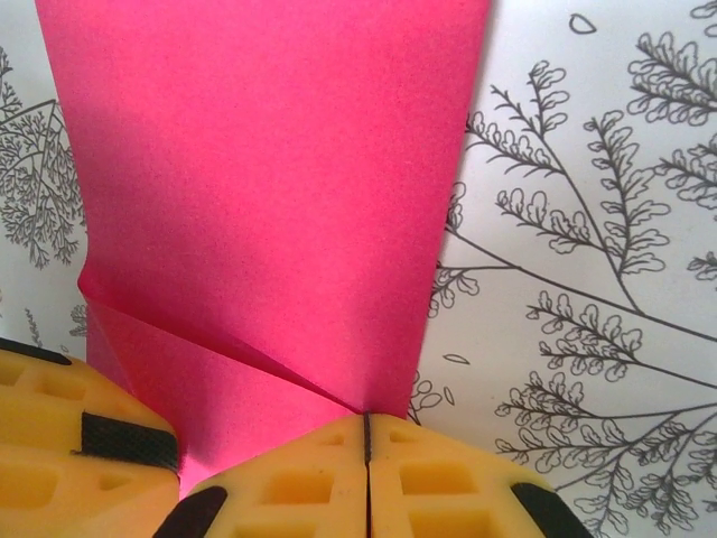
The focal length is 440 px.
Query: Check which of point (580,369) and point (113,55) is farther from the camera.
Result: point (113,55)
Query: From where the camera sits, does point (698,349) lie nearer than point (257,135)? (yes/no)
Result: yes
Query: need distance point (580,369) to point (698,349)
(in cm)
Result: about 1.8 centimetres
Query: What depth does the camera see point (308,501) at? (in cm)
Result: about 7.0 centimetres
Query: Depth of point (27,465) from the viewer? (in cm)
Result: about 7.4 centimetres
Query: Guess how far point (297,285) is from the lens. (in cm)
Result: about 9.3 centimetres
